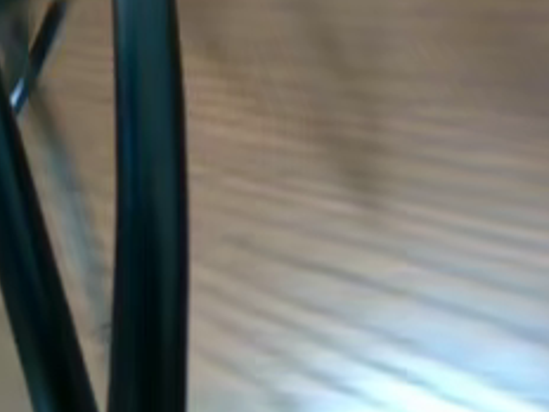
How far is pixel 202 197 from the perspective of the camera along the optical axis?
308 millimetres

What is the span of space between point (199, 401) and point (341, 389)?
6.3 cm

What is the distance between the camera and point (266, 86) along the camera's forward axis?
292 millimetres

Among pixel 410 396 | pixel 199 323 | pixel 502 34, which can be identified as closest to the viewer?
pixel 502 34

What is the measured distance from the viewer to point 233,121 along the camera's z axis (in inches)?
11.77

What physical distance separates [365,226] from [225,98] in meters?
0.072

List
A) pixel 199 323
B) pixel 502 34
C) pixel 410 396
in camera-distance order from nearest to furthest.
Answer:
1. pixel 502 34
2. pixel 410 396
3. pixel 199 323

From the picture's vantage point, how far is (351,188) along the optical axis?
281 millimetres

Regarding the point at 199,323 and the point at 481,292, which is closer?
the point at 481,292

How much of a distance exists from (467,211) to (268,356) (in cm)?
9.1

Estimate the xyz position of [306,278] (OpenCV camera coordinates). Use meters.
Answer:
(0.010, 0.027, 0.291)

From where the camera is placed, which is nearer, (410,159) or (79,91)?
(410,159)

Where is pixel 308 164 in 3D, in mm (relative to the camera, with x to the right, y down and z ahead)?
(11, -15, 288)

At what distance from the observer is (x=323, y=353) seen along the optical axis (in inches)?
11.47

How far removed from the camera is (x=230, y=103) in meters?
0.299

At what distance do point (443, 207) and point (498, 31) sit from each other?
0.056 m

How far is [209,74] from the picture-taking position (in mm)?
302

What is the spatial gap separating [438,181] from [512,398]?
0.073 m

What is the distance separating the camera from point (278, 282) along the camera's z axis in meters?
0.297

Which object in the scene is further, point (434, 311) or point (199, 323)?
point (199, 323)

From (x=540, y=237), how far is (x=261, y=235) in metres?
0.094

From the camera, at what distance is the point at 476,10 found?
258mm

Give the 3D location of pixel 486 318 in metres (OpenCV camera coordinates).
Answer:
(0.065, 0.036, 0.265)
